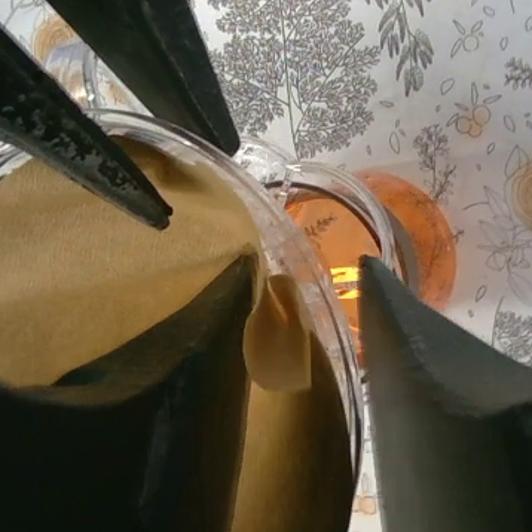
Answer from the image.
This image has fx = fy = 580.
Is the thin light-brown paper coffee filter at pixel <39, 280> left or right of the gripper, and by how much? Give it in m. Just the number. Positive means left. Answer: 0.053
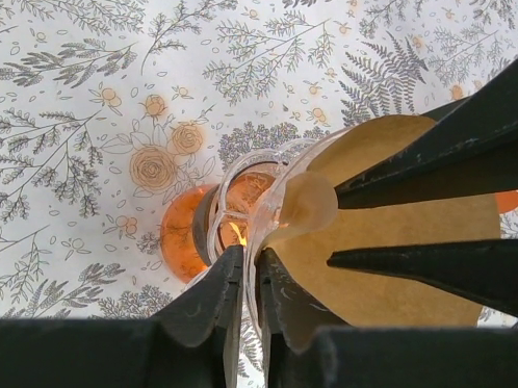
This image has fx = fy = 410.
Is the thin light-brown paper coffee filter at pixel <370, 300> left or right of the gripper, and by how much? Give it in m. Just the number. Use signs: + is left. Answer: -0.046
